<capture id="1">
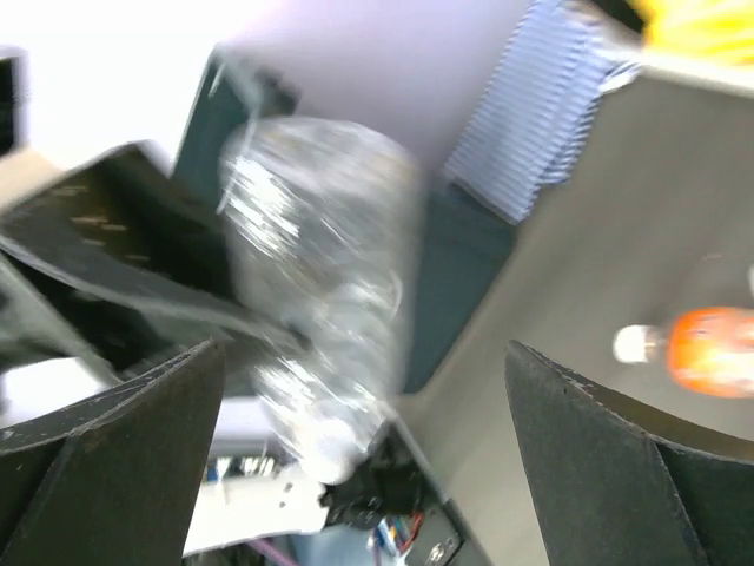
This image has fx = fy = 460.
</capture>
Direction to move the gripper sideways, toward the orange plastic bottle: right.
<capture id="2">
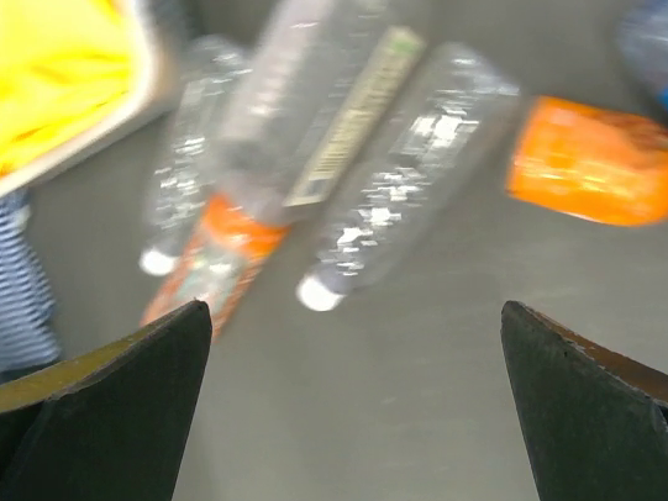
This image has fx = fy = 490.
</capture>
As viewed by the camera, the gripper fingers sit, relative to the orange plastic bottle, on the left.
